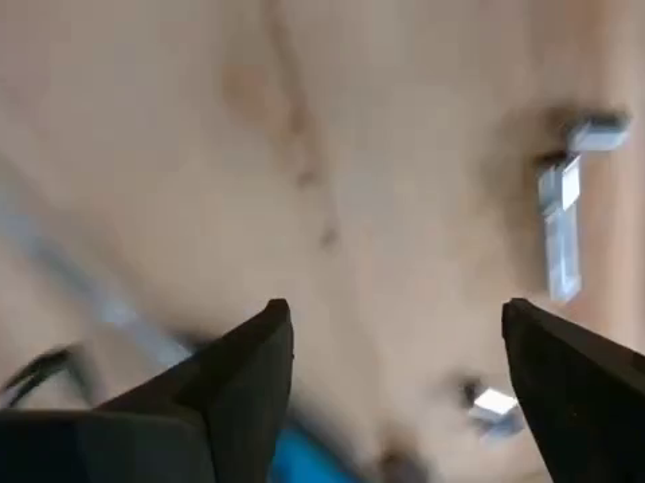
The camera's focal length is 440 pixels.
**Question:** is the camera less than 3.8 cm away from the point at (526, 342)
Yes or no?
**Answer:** No

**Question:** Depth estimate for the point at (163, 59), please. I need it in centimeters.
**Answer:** ~14.9 cm

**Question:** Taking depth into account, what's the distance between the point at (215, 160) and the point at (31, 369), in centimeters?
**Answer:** ~12.7 cm

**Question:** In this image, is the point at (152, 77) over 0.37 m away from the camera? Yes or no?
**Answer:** No

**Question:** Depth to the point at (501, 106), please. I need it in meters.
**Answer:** ~0.161 m

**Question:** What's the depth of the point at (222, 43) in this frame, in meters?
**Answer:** ~0.148 m

